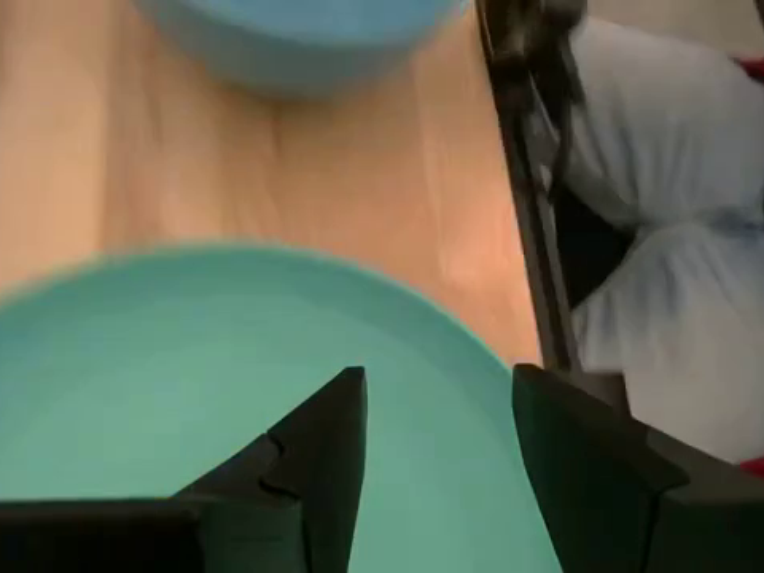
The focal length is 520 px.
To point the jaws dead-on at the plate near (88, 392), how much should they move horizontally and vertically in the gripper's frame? 11.2 centimeters to the left / 3.6 centimeters down
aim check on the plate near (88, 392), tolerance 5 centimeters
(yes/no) No
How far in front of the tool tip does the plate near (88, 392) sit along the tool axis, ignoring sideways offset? 5.5 centimeters
